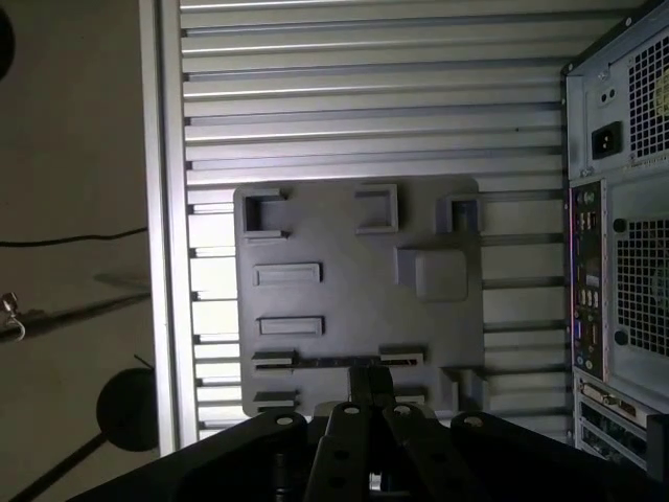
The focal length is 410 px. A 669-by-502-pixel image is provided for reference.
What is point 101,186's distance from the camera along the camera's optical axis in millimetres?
1179

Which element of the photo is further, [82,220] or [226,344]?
[82,220]

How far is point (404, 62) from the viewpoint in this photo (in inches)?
14.44

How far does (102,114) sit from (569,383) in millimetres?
1299

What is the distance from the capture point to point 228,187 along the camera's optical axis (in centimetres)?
37.3

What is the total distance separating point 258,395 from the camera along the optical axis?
0.360 meters

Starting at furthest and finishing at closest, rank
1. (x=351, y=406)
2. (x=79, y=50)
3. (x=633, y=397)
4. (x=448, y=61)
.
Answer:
(x=79, y=50) → (x=448, y=61) → (x=633, y=397) → (x=351, y=406)

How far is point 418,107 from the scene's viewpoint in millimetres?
368

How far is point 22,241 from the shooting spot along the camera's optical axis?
119.1 centimetres

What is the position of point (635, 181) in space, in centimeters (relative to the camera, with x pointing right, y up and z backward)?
(20.5, 5.0, -27.9)

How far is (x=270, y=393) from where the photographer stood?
1.196 ft

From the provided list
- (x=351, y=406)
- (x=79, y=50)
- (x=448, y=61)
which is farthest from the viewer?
(x=79, y=50)

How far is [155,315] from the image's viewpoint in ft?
1.229

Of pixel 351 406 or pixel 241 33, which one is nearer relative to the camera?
pixel 351 406

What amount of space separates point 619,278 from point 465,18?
255 millimetres

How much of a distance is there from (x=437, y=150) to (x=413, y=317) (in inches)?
5.93

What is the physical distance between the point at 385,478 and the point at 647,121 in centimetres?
31.2

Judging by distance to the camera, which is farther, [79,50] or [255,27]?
[79,50]

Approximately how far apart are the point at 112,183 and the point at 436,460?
4.268ft

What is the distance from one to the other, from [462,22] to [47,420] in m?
1.440

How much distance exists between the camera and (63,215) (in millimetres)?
1184

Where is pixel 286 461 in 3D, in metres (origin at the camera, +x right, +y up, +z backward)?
(-0.012, -0.051, -0.101)

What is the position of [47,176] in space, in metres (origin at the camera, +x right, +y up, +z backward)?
(-0.833, 0.229, -1.183)
